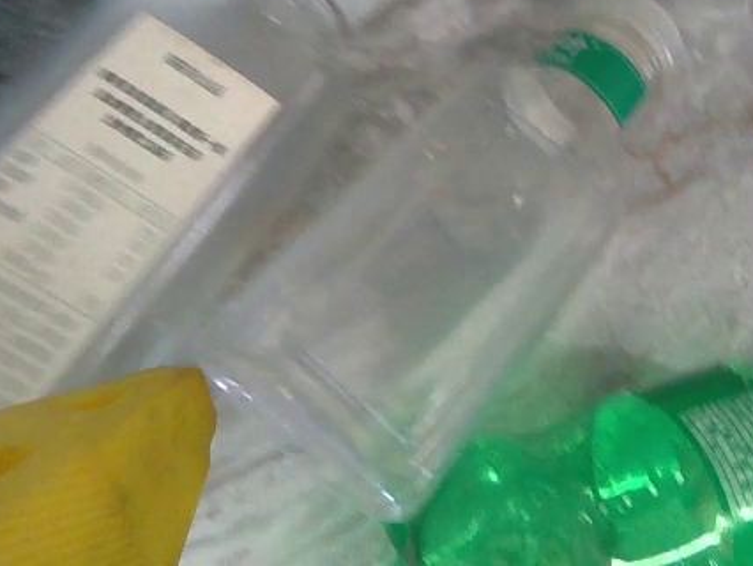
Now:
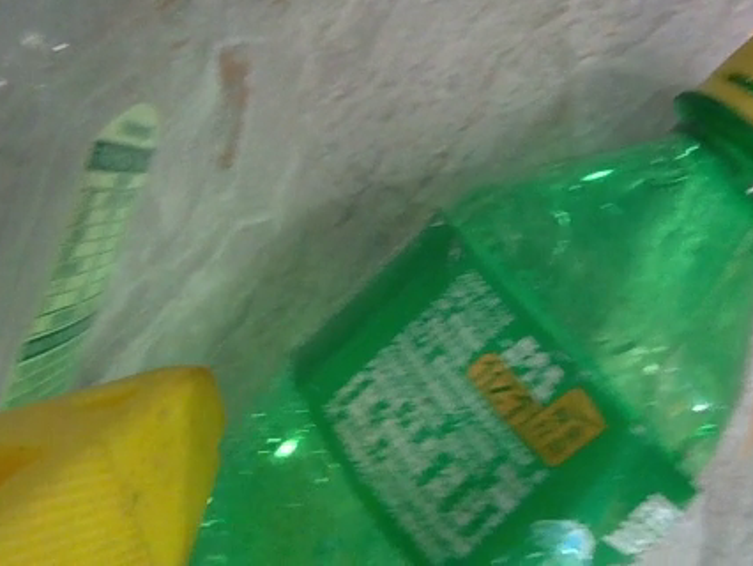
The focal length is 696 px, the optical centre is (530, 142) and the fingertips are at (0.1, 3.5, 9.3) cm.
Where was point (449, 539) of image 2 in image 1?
[741, 505]
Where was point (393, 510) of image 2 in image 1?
[719, 477]
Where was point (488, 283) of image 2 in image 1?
out of view
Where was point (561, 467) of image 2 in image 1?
out of view
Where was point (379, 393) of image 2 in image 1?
[713, 421]
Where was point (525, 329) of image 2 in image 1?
out of view
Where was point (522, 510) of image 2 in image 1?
out of view
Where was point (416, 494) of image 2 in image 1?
[731, 474]
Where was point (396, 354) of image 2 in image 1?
[719, 408]
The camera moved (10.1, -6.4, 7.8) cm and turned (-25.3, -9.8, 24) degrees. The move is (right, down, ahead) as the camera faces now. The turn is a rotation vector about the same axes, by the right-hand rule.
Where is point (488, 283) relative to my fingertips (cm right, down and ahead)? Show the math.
In image 1: out of view, so can't triangulate
Depth by eye ≈ 10.0 cm
Right of the camera = (x - centre x) * depth / focal length = (488 - 530) * 10.0 / 696 = -0.6 cm
Down from the camera = (y - centre y) * depth / focal length = (283 - 142) * 10.0 / 696 = 2.0 cm
From the fingertips = (right, down, depth) - fingertips = (-0.6, 2.0, 10.0) - (0.1, 3.5, 9.3) = (-0.7, -1.5, 0.7) cm
Would the fingertips close on that exact spot? maybe
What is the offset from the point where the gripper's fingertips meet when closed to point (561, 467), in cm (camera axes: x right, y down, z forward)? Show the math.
In image 1: out of view, so can't triangulate
Depth by eye ≈ 9.7 cm
Right of the camera = (x - centre x) * depth / focal length = (561 - 530) * 9.7 / 696 = 0.4 cm
Down from the camera = (y - centre y) * depth / focal length = (467 - 142) * 9.7 / 696 = 4.5 cm
From the fingertips = (right, down, depth) - fingertips = (0.4, 4.5, 9.7) - (0.1, 3.5, 9.3) = (0.3, 1.0, 0.4) cm
Would the fingertips close on that exact spot? maybe
